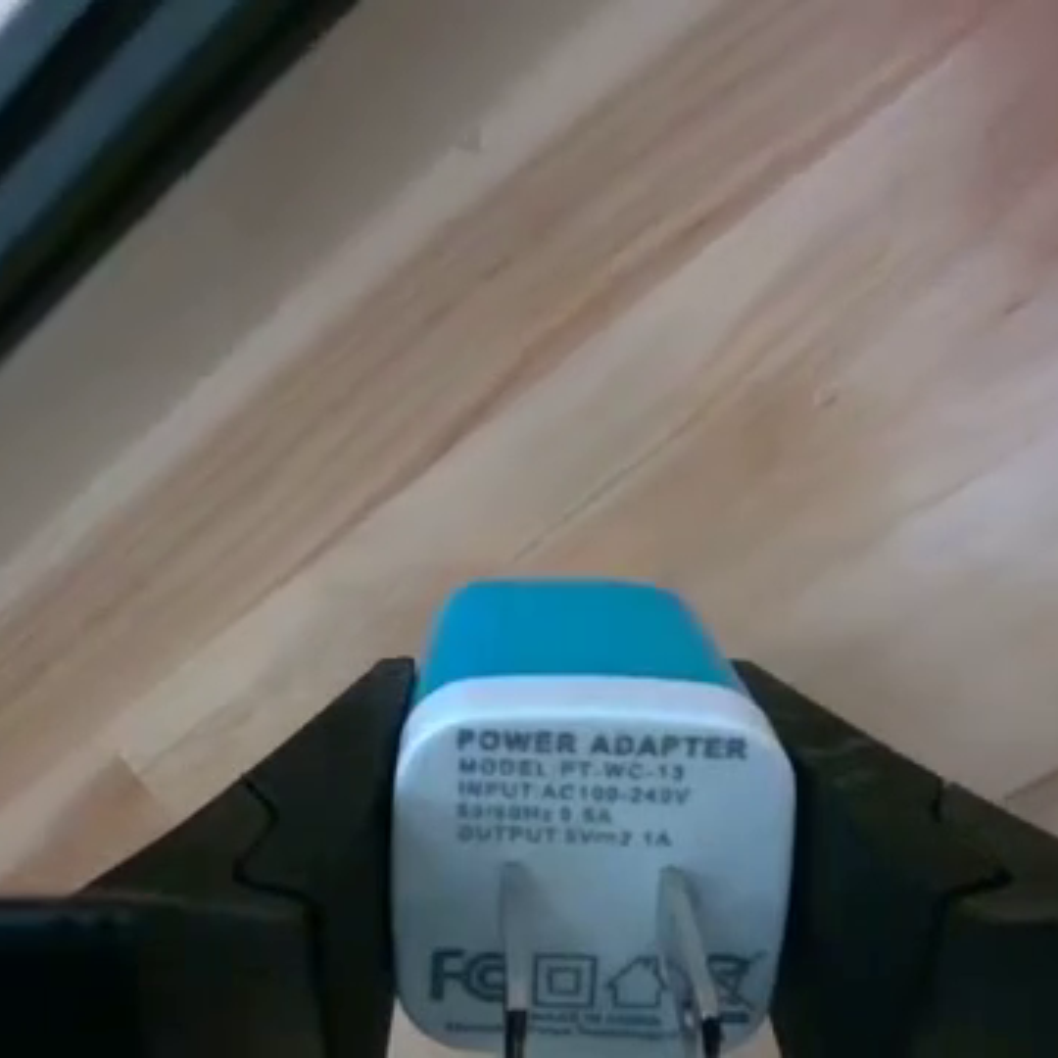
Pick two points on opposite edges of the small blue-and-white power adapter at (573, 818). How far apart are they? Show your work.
Actual span ≈ 3.1 cm
Endpoints: (395, 818), (792, 818)
Span in the image = 792 − 395 = 397 px
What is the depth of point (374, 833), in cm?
7.3
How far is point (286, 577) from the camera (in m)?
0.158
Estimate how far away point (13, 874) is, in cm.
17.3
